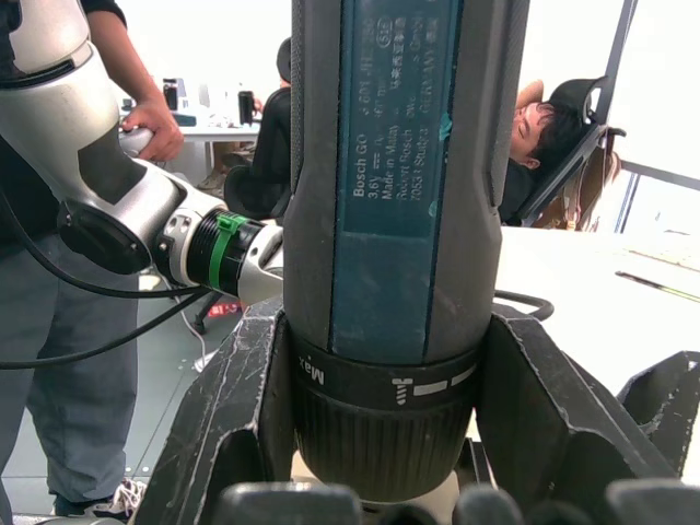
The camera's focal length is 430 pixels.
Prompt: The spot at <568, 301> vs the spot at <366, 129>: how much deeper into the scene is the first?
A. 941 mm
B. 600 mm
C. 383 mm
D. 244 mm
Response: C.

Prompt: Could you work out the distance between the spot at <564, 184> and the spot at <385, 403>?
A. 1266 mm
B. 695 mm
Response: A.

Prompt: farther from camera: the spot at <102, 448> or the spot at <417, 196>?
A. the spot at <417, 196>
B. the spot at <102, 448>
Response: B.

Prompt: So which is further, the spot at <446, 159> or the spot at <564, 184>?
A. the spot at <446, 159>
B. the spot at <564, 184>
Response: B.

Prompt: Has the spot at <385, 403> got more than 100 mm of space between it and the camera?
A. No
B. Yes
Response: A.

